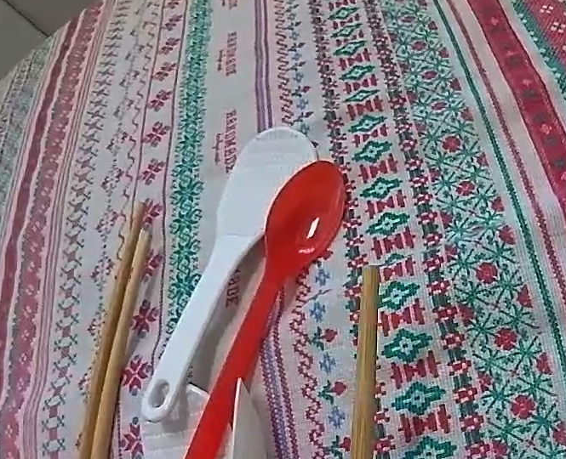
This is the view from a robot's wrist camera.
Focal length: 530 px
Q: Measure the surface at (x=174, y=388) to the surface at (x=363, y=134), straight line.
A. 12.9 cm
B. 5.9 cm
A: A
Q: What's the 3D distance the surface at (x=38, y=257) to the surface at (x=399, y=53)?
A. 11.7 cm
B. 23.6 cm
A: B
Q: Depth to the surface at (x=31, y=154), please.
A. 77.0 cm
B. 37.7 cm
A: B
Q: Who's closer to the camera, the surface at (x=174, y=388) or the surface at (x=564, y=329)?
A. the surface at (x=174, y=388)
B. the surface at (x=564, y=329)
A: B
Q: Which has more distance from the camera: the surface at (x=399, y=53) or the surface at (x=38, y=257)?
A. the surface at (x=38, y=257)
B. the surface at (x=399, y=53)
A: A
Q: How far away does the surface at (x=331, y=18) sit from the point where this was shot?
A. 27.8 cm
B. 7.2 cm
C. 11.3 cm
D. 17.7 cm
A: A
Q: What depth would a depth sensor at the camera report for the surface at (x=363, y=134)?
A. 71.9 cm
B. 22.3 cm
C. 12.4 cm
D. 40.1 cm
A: B
